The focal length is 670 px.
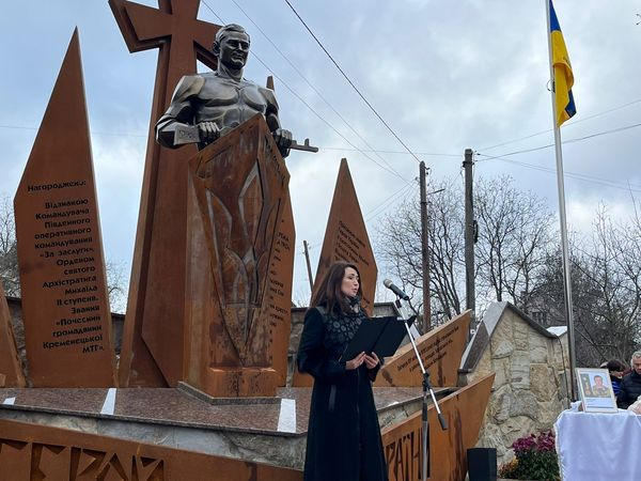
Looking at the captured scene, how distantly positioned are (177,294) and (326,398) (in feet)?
12.3

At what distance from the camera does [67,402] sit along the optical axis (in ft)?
13.6

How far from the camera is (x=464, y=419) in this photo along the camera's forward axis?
22.0ft

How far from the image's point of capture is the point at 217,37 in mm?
6039

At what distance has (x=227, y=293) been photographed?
5.03 m

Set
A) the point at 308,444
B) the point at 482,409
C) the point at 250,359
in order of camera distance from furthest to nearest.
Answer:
the point at 482,409 > the point at 250,359 > the point at 308,444

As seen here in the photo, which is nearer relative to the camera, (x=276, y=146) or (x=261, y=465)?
(x=261, y=465)

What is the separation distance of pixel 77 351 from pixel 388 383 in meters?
3.09

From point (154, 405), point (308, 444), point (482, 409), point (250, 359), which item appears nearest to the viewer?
point (308, 444)

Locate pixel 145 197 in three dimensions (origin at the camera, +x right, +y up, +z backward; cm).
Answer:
(-180, 45, -696)

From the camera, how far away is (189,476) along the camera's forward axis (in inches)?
142

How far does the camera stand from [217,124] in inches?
227

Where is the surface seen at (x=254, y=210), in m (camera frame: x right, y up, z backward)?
(-0.51, 0.24, -5.23)

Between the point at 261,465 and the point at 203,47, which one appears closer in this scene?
the point at 261,465

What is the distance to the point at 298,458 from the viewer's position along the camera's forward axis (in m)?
3.68

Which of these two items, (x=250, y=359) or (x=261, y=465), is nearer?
(x=261, y=465)

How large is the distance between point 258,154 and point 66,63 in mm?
2412

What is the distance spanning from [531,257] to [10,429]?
28.0 metres

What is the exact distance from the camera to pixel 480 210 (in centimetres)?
3059

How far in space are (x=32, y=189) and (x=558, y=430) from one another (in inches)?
198

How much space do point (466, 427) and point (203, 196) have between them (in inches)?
142

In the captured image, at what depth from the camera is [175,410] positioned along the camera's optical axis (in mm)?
4105

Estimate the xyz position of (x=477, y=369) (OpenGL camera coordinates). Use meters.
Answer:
(1.82, -1.49, -7.83)
